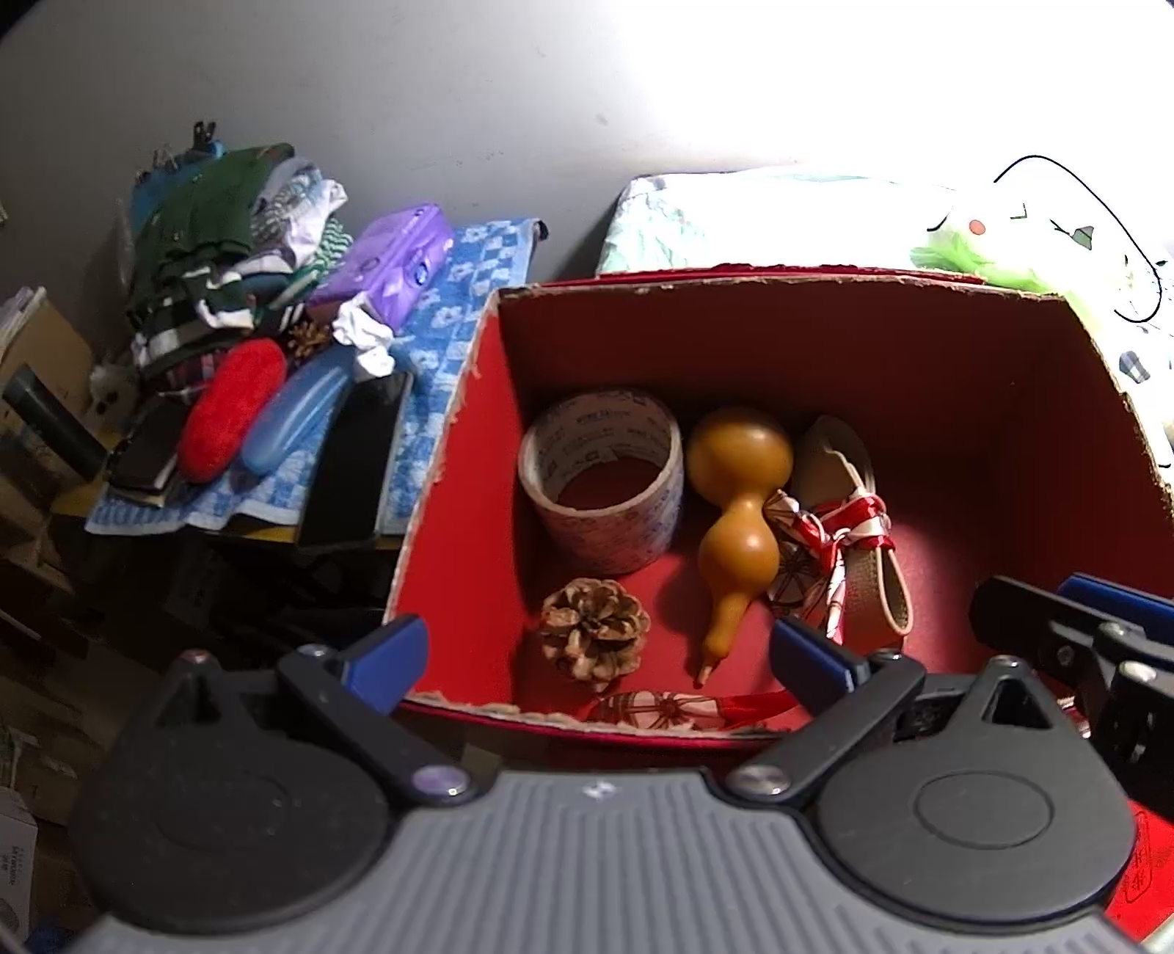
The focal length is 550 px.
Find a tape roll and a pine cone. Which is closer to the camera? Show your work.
Tape roll: pixel (593, 428), depth ≈ 31.4 cm
Pine cone: pixel (593, 627), depth ≈ 23.8 cm
Comparison: 23.8 < 31.4
Closer: pine cone
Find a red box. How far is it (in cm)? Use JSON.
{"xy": [1012, 461], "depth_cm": 25.8}
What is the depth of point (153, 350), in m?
0.452
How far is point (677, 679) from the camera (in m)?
0.256
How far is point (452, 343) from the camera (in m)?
0.456
